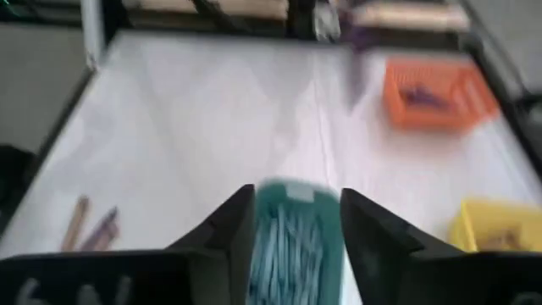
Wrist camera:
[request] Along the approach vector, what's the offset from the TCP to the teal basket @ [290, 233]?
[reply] 18 cm
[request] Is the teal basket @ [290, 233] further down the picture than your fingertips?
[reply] yes
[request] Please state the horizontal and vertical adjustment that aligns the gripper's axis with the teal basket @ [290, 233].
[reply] 1 cm right; 15 cm down
